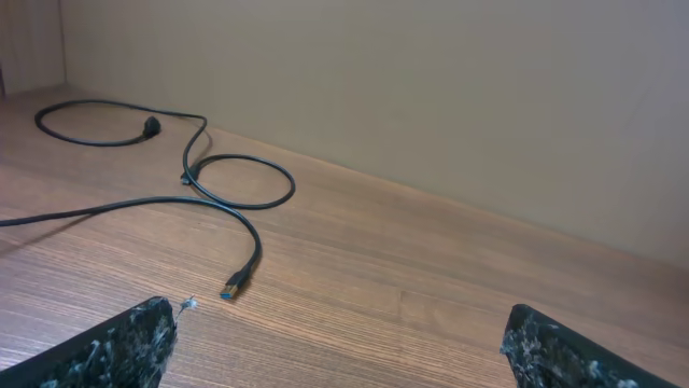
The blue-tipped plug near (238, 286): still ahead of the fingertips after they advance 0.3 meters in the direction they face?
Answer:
nope
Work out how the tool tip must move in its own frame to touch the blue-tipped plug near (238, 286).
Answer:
left: 0.098 meters, down: 0.144 meters and forward: 0.181 meters
